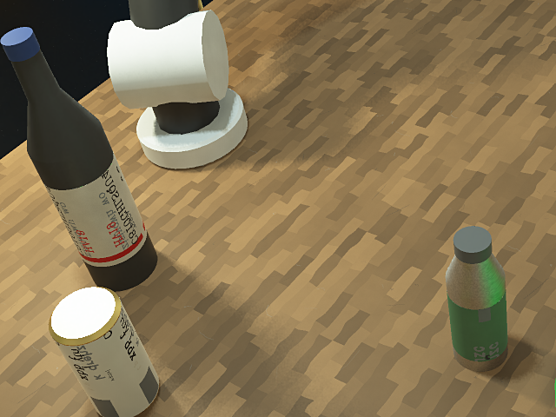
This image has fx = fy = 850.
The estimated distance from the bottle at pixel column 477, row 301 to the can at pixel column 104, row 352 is 0.318 m.
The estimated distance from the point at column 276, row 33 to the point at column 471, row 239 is 0.664 m.
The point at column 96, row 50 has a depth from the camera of 3.062 m.
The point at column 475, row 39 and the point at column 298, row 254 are 0.434 m apart.
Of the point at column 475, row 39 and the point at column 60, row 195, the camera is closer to the point at column 60, row 195.
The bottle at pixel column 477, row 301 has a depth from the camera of 0.694 m.
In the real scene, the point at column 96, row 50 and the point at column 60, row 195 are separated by 2.336 m, point to point.
